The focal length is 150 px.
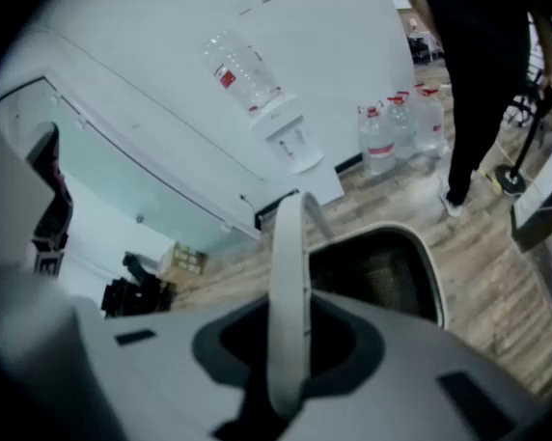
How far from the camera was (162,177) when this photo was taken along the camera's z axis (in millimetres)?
844

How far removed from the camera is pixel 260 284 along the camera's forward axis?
115.6 centimetres

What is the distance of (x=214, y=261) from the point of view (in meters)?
1.736

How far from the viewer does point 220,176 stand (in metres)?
1.162

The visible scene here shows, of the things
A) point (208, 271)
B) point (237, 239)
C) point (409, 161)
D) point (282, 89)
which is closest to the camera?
point (282, 89)

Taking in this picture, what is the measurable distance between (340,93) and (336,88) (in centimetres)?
4.3

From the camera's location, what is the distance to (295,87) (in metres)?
0.717

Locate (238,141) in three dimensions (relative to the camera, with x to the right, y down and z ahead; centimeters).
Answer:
(-27.3, -56.4, 96.1)

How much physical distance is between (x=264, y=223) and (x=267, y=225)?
5.7 centimetres

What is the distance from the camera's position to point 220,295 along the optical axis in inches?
54.14

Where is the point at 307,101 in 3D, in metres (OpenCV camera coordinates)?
(0.191, -0.785, 0.787)

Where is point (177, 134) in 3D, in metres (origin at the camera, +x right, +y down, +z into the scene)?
(-0.716, -0.607, 0.856)

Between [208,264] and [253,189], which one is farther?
[208,264]

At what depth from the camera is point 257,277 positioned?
1207 millimetres

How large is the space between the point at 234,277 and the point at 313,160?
126.4 cm

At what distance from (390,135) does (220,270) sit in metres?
1.994

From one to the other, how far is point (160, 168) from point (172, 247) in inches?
53.40

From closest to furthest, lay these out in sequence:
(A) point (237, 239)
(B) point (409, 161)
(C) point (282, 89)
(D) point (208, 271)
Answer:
(C) point (282, 89), (B) point (409, 161), (A) point (237, 239), (D) point (208, 271)

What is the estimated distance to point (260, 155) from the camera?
105.7 cm

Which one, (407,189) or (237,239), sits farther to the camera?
(237,239)

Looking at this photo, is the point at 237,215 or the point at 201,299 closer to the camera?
the point at 237,215

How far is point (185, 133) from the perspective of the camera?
86.6 centimetres

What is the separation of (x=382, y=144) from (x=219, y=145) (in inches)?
45.08
